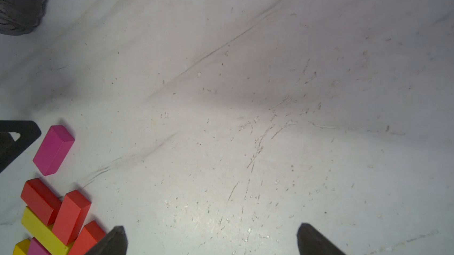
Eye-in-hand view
TCP correction for the purple block at pixel x=39, y=254 = left 24 cm / down 17 cm
finger-to-slightly red block at pixel x=75, y=207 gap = 22 cm
lens-to-magenta block at pixel x=59, y=140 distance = 23 cm
L/R of the magenta block at pixel x=59, y=140 w.r.t. gripper = left
sideways alignment to the yellow block at pixel x=41, y=231 = left 23 cm
